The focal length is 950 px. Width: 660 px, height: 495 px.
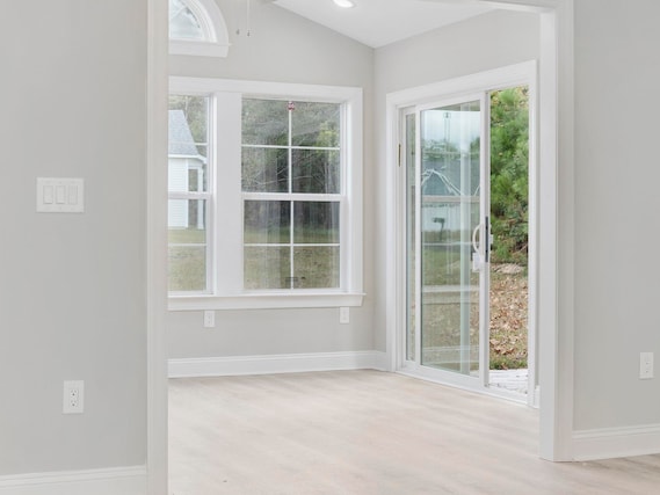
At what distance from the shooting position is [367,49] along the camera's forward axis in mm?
7523

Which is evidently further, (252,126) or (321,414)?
(252,126)

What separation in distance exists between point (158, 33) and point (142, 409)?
1380mm

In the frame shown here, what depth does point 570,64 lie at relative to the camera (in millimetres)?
4324

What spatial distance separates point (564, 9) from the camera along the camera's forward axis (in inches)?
169

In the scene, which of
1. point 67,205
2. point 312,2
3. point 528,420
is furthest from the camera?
point 312,2

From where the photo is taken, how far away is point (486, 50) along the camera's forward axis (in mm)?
6242

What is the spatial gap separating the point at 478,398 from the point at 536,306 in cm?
78

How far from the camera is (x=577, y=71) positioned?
435 centimetres

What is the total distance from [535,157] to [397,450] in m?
2.15

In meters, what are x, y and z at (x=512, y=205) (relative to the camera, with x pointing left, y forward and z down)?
(-1.54, 8.08, -0.35)

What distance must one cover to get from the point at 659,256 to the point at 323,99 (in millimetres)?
3526

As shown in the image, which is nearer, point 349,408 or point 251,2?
point 349,408

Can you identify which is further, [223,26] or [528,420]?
[223,26]

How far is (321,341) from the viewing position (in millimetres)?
7414

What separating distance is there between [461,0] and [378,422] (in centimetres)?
232

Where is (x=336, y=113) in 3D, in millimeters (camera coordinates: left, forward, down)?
(-55, 7562, -1067)

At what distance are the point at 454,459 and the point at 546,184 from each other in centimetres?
132

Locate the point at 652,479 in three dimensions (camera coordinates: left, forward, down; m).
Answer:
(-1.34, 3.96, 0.96)

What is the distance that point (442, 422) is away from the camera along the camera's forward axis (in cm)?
527

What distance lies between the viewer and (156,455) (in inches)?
135

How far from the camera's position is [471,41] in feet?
21.0

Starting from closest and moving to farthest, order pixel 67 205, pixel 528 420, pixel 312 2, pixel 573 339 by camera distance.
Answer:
pixel 67 205
pixel 573 339
pixel 528 420
pixel 312 2
